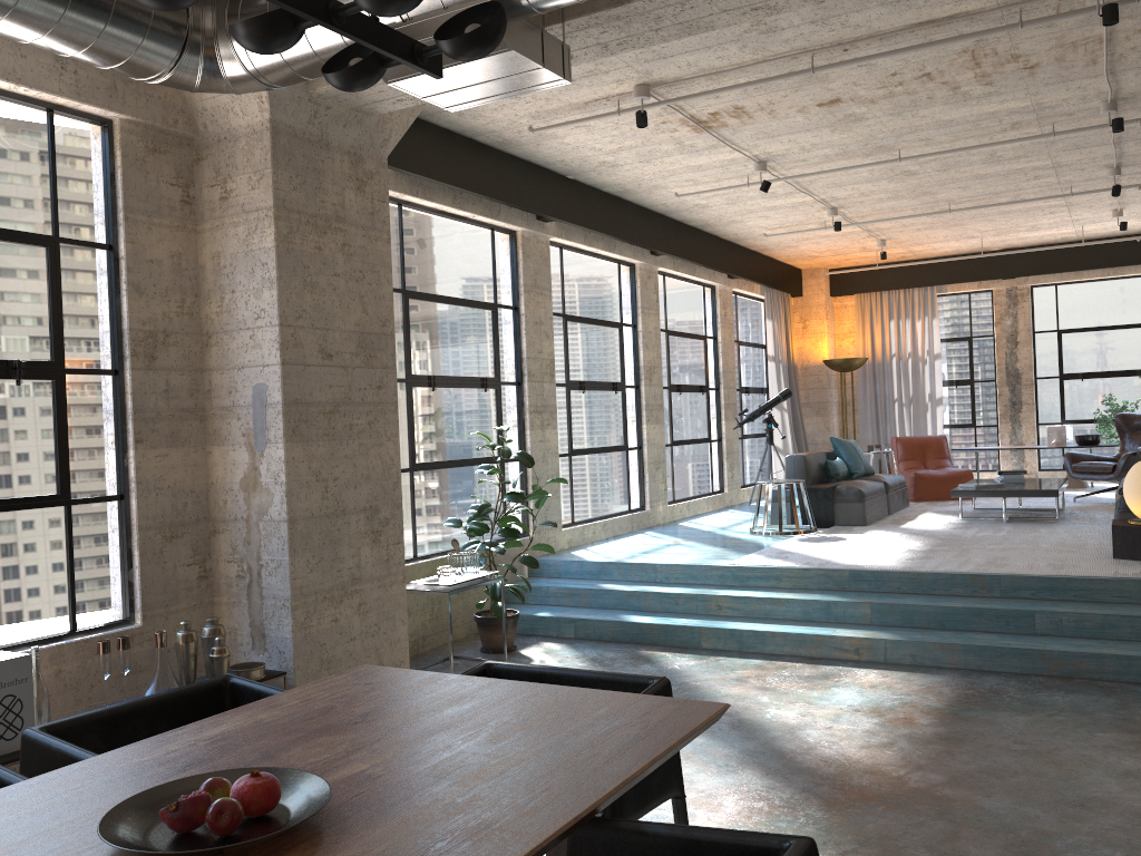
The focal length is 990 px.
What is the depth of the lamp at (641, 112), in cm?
631.0
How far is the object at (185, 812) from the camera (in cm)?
192.8
